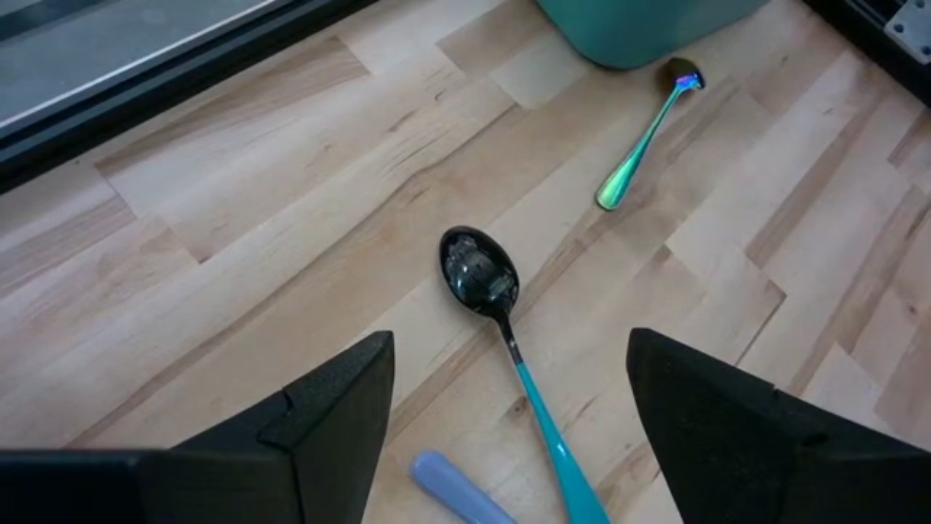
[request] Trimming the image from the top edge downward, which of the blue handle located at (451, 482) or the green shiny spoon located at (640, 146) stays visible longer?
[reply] the blue handle
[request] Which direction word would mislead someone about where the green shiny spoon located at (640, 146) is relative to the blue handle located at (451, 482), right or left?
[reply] left
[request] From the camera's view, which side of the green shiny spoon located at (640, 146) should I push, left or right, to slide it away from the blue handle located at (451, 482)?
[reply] left
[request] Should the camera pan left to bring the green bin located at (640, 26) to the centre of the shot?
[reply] no
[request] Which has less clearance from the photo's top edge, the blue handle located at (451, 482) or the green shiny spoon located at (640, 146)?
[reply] the green shiny spoon
